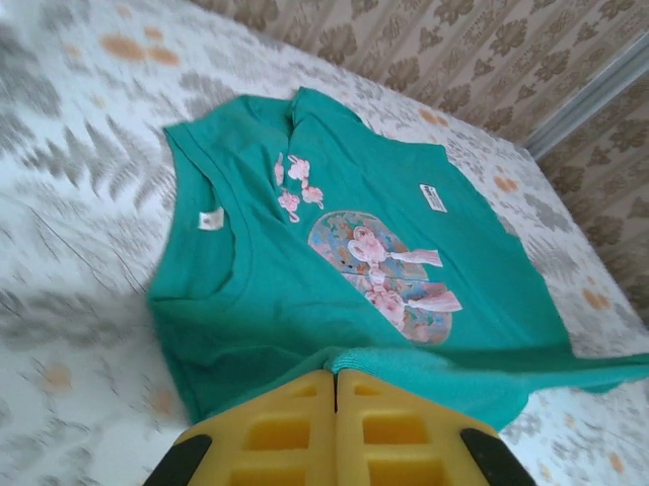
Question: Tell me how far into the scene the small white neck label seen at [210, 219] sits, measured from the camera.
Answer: It's 33.1 cm away.

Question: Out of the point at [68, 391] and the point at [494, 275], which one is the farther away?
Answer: The more distant is the point at [494, 275].

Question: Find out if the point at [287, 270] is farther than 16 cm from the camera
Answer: Yes.

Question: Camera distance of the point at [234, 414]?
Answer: 7.0 cm, roughly.

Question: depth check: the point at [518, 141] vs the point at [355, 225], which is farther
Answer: The farther one is the point at [518, 141].

